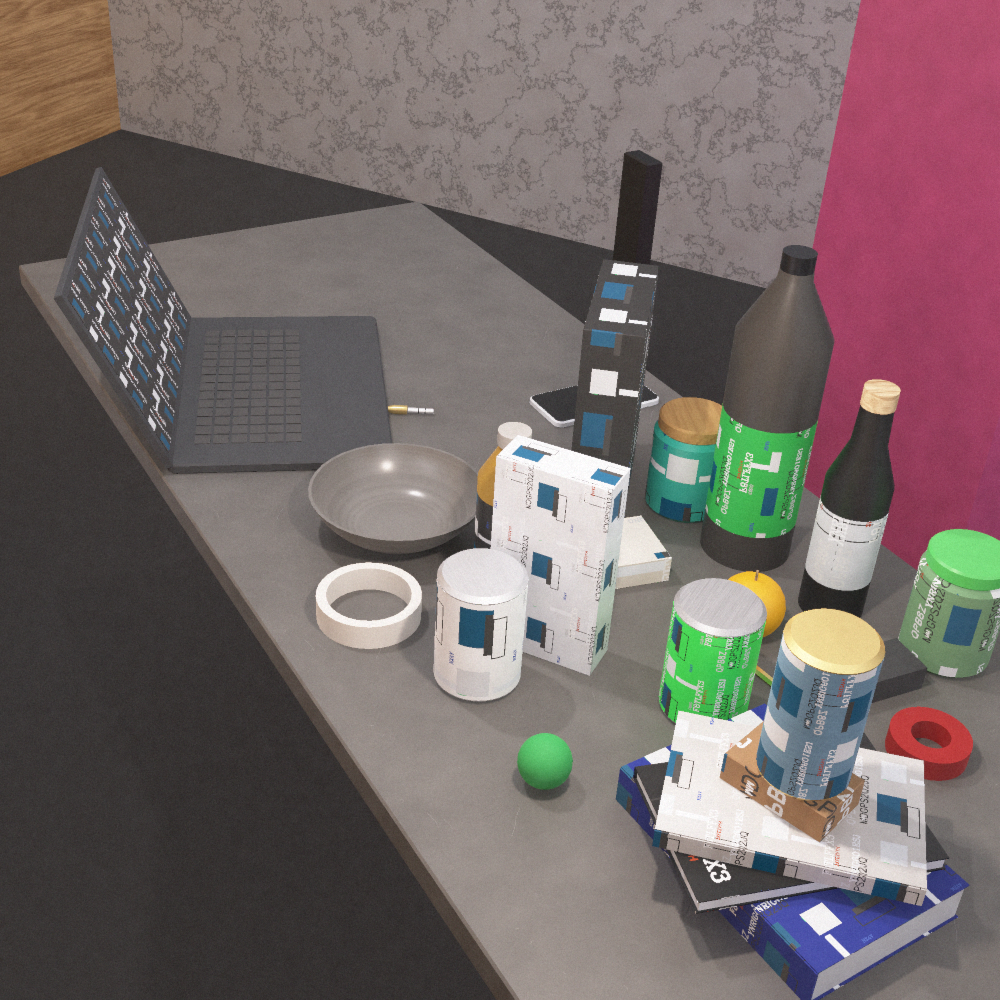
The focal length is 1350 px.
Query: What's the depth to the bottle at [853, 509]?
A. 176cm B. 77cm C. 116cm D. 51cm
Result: C.
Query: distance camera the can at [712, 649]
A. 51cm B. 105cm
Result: B.
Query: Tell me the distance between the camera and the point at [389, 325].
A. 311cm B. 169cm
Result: B.
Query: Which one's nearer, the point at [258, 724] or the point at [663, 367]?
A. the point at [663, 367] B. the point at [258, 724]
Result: B.
